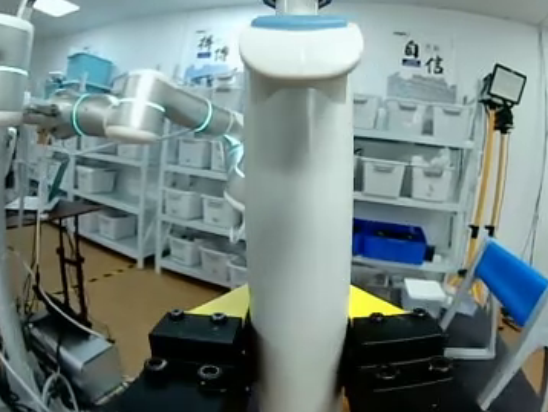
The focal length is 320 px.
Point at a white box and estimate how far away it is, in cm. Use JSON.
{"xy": [380, 173], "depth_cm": 200.2}
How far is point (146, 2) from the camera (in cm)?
289.4
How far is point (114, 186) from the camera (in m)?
3.160
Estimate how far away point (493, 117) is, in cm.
172.5
